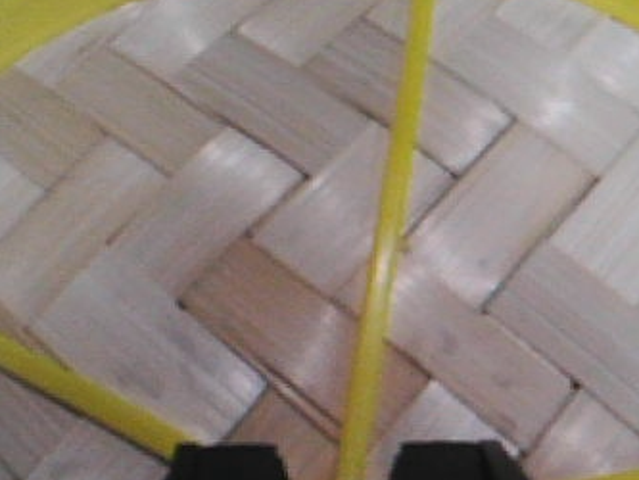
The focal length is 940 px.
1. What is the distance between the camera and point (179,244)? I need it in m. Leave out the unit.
0.141
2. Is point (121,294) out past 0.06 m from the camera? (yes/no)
Yes.
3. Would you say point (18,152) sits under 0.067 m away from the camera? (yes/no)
No.
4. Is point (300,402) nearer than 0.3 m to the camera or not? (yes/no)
Yes.
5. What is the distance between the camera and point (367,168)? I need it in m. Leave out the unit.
0.145
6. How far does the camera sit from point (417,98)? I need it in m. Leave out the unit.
0.150
